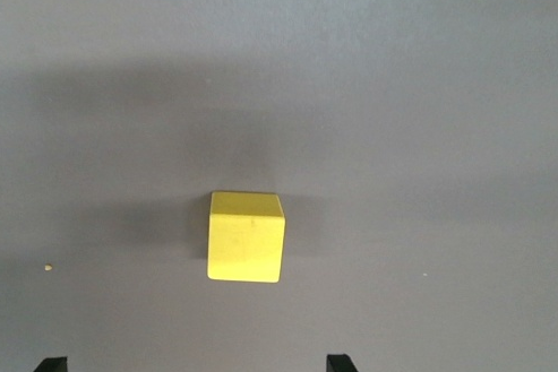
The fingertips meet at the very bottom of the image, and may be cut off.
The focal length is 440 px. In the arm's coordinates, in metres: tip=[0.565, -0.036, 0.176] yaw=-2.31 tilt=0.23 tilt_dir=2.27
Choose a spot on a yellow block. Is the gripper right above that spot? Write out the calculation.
Yellow block: pixel (245, 219)
Going straight down, the gripper lands at: (213, 232)
Offset right in the picture ≈ 0.020 m
Offset up in the picture ≈ 0.009 m
Picture right, in the arm's axes = (cos(yaw), sin(yaw)) = (cos(-2.31), sin(-2.31)) = (-0.674, -0.739)
Picture up, in the arm's axes = (-sin(yaw), cos(yaw)) = (0.739, -0.674)
Move = offset right × picture right + offset up × picture up = 0.020 × (-0.674, -0.739) + 0.009 × (0.739, -0.674) = (-0.007, -0.021) m
Target = tip + move = (0.565, -0.036) + (-0.007, -0.021) = (0.558, -0.057) m
Distance to move = √((-0.007)² + (-0.021)²) = 0.022 m
Lined up (within 0.02 m)? 0.022 ≥ 0.02, so no
